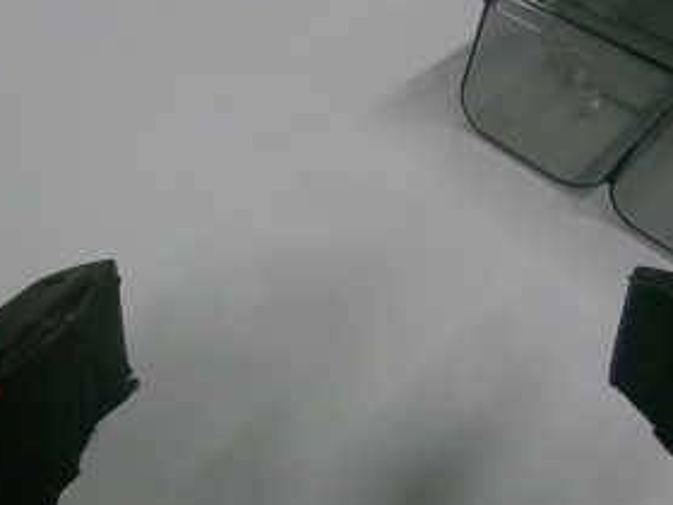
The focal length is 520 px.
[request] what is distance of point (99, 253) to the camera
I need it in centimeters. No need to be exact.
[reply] About 15cm from the camera.
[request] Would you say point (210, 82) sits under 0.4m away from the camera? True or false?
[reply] True
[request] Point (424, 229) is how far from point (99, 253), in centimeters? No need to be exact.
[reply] I get 10cm.
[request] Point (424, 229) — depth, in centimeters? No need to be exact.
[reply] The camera is 17cm from point (424, 229).
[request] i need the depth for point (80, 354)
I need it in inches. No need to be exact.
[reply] The camera is 3in from point (80, 354).
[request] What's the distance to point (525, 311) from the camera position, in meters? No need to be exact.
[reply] Maybe 0.15m.
